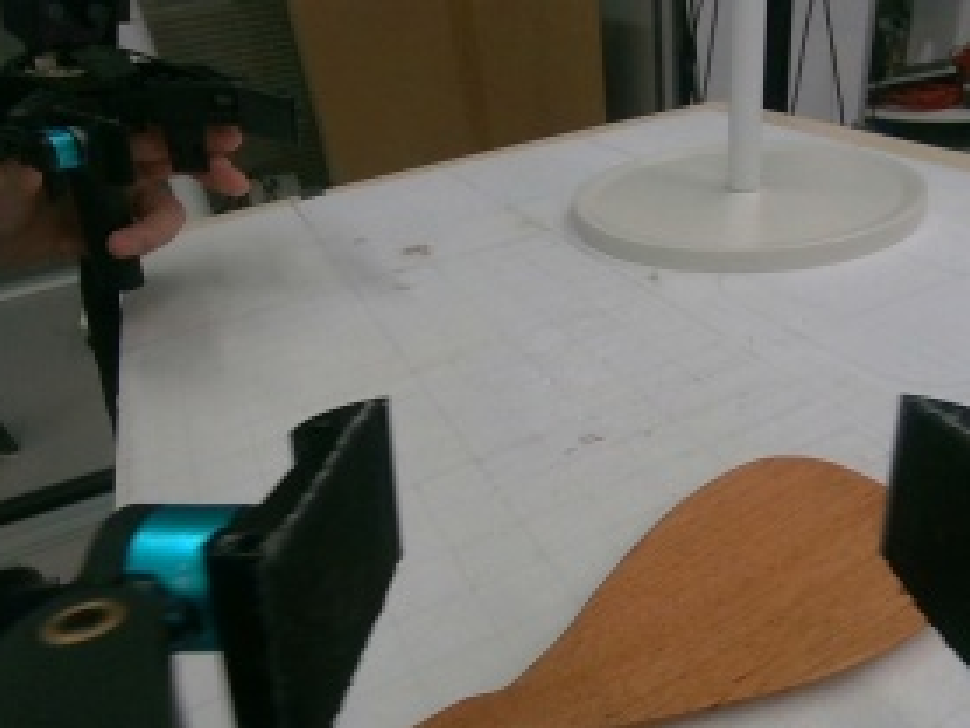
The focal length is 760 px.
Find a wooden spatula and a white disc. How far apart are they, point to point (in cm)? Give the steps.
Wooden spatula: pixel (751, 600), depth ≈ 19.6 cm
White disc: pixel (835, 204), depth ≈ 42.4 cm
Difference across the image ≈ 19.6 cm
Depth difference = 42.4 - 19.6 = 22.8 cm
Total distance = sqrt(difference across the image^2 + depth difference^2) = sqrt(19.6^2 + 22.8^2) = 30.1 cm
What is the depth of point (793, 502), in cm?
22.3
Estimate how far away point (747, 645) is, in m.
0.184
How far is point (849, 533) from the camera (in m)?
0.210
